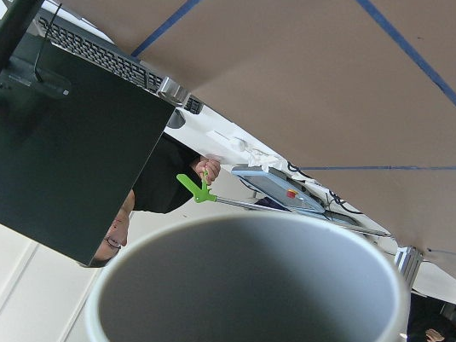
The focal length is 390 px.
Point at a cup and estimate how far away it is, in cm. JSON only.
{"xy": [242, 299], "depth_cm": 15.4}
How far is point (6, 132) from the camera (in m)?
0.666
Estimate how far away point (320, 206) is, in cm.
131.3
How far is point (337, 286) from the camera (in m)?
0.146
